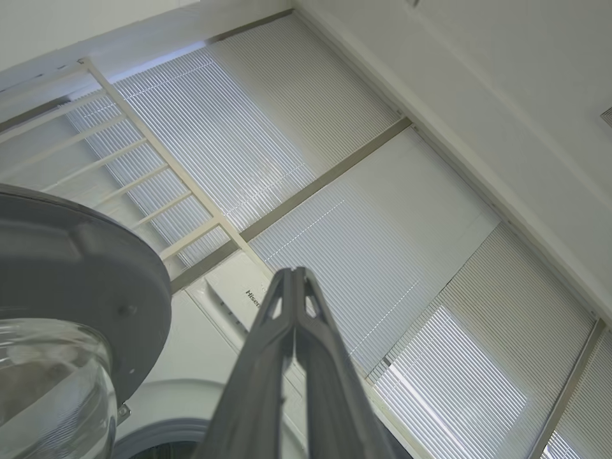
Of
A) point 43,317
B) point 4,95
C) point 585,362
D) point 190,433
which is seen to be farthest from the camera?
point 585,362

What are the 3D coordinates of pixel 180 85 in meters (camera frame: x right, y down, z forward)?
(-0.618, -0.708, 1.483)

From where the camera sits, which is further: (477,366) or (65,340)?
(477,366)

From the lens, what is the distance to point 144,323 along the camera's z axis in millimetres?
305

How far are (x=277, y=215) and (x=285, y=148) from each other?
0.362 meters

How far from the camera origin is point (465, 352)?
1388 mm

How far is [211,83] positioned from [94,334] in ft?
5.088

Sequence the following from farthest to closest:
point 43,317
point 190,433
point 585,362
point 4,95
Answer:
point 585,362 > point 4,95 > point 190,433 > point 43,317

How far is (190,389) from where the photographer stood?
18.33 inches

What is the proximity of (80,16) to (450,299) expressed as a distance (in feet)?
6.055

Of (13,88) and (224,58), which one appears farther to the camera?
(224,58)

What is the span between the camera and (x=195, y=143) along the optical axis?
55.81 inches

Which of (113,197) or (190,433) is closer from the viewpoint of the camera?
(190,433)

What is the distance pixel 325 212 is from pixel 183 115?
823mm

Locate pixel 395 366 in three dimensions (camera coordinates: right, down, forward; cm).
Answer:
(37.2, 57.5, 130.1)

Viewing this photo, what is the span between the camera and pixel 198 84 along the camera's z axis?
151.1cm

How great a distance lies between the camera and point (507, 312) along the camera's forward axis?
149.3 centimetres

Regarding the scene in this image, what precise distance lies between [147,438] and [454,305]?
1.368m

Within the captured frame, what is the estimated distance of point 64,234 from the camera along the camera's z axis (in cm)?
19.2

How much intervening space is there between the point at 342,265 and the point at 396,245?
300 mm

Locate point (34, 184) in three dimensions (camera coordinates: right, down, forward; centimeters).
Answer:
(-105.8, -17.4, 114.6)

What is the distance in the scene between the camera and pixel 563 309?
157.0cm

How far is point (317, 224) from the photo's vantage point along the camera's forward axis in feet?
4.741
